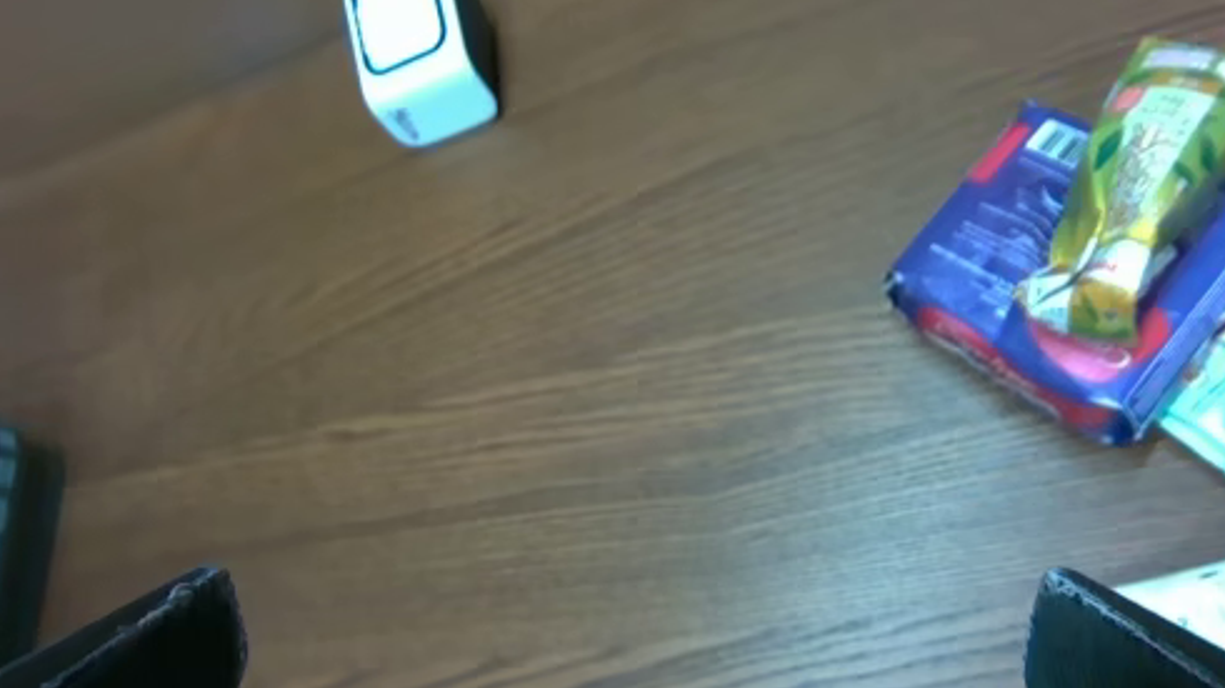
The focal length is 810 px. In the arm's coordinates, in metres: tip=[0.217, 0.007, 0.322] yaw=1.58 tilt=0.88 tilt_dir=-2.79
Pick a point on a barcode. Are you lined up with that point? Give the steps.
Barcode: at (1056, 141)
Where the gripper would land, going straight down: (898, 634)
Offset right in the picture ≈ 0.100 m
Offset up in the picture ≈ 0.215 m
Picture right, in the arm's axes = (cos(yaw), sin(yaw)) = (cos(1.58), sin(1.58)) = (-0.009, 1.000)
Picture up, in the arm's axes = (-sin(yaw), cos(yaw)) = (-1.000, -0.009)
Move = offset right × picture right + offset up × picture up = 0.100 × (-0.009, 1.000) + 0.215 × (-1.000, -0.009) = (-0.216, 0.098) m
Target = tip + move = (0.217, 0.007) + (-0.216, 0.098) = (0.001, 0.105) m
Distance to move = √((-0.216)² + 0.098²) = 0.237 m
Lined up (within 0.02 m)? 0.237 ≥ 0.02, so no
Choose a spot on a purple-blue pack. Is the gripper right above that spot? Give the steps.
Purple-blue pack: at (1101, 384)
Where the gripper would land, going straight down: (898, 634)
Offset right in the picture ≈ 0.095 m
Offset up in the picture ≈ 0.093 m
Picture right, in the arm's axes = (cos(yaw), sin(yaw)) = (cos(1.58), sin(1.58)) = (-0.009, 1.000)
Picture up, in the arm's axes = (-sin(yaw), cos(yaw)) = (-1.000, -0.009)
Move = offset right × picture right + offset up × picture up = 0.095 × (-0.009, 1.000) + 0.093 × (-1.000, -0.009) = (-0.094, 0.094) m
Target = tip + move = (0.217, 0.007) + (-0.094, 0.094) = (0.123, 0.101) m
Distance to move = √((-0.094)² + 0.094²) = 0.133 m
Lined up (within 0.02 m)? 0.133 ≥ 0.02, so no
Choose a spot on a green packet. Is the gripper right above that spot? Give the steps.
Green packet: at (1191, 101)
Where the gripper would land, going straight down: (898, 634)
Offset right in the picture ≈ 0.141 m
Offset up in the picture ≈ 0.193 m
Picture right, in the arm's axes = (cos(yaw), sin(yaw)) = (cos(1.58), sin(1.58)) = (-0.009, 1.000)
Picture up, in the arm's axes = (-sin(yaw), cos(yaw)) = (-1.000, -0.009)
Move = offset right × picture right + offset up × picture up = 0.141 × (-0.009, 1.000) + 0.193 × (-1.000, -0.009) = (-0.194, 0.139) m
Target = tip + move = (0.217, 0.007) + (-0.194, 0.139) = (0.023, 0.146) m
Distance to move = √((-0.194)² + 0.139²) = 0.239 m
Lined up (within 0.02 m)? 0.239 ≥ 0.02, so no
